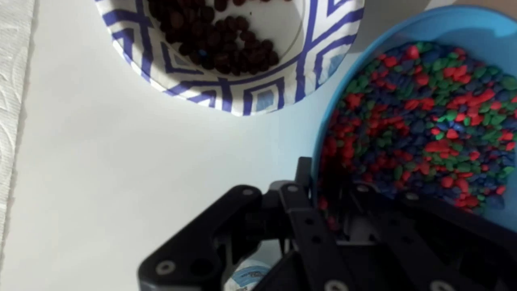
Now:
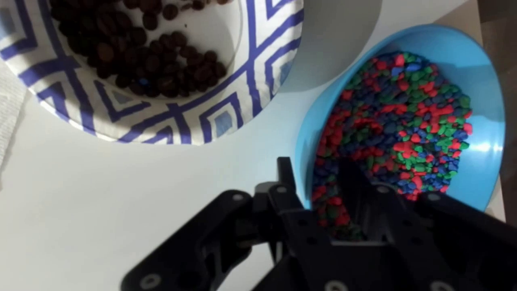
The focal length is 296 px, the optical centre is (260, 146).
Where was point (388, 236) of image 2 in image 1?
on the gripper
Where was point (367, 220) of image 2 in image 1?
on the gripper
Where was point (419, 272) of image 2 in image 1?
on the gripper
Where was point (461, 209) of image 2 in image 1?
on the gripper
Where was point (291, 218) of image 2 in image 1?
on the gripper
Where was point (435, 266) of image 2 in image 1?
on the gripper
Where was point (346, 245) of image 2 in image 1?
on the gripper
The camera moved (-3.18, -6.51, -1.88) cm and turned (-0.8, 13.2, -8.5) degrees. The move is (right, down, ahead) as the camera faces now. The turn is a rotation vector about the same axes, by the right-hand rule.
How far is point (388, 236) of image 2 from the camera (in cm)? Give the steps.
In image 1: it moves with the camera, so can't triangulate
Depth by eye ≈ 9.5 cm
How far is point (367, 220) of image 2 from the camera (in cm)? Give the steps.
In image 1: it moves with the camera, so can't triangulate
Depth by eye ≈ 12.9 cm
